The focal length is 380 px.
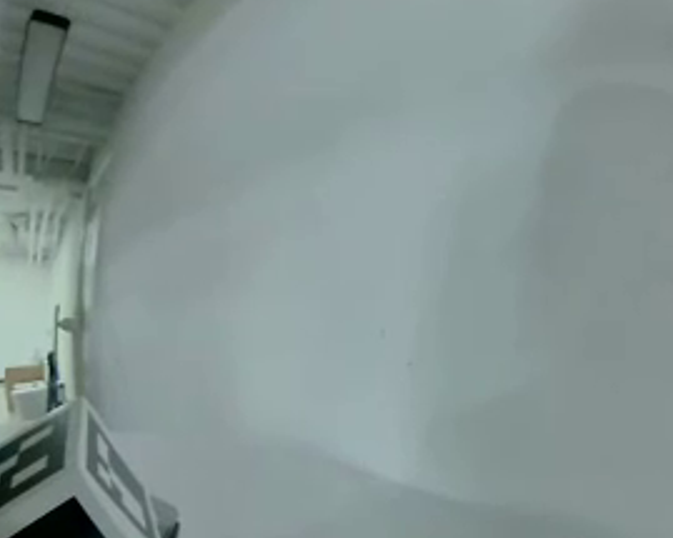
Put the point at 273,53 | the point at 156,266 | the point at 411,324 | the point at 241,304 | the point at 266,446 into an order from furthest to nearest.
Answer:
the point at 156,266 → the point at 273,53 → the point at 241,304 → the point at 266,446 → the point at 411,324

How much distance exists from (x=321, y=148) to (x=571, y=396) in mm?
584

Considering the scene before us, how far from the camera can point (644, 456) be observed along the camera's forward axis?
0.249m

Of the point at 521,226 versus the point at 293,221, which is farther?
the point at 293,221

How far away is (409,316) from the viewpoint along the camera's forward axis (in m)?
0.500

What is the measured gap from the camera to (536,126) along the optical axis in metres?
0.406

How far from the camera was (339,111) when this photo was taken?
2.278ft

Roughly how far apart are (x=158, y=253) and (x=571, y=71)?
129.2 centimetres

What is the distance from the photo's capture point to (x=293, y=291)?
70.5 centimetres

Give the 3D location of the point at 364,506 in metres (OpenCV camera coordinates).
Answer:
(0.018, 0.286, 0.411)

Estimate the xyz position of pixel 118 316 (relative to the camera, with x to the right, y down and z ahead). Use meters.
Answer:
(-0.996, 0.174, 1.745)

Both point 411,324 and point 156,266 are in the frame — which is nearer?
point 411,324

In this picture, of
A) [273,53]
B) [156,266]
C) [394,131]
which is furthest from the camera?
[156,266]

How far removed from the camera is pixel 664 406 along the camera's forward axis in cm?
24.7

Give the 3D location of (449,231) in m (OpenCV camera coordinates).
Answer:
(0.138, -0.051, 0.473)

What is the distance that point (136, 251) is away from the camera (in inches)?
62.41

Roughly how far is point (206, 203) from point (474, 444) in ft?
3.022

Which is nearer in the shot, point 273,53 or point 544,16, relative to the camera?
point 544,16

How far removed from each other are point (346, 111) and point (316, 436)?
0.556 meters

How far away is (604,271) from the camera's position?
0.319 metres

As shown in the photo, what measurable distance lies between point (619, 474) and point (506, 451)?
0.429 ft

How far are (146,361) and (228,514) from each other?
0.819 meters

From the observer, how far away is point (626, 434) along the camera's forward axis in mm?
267
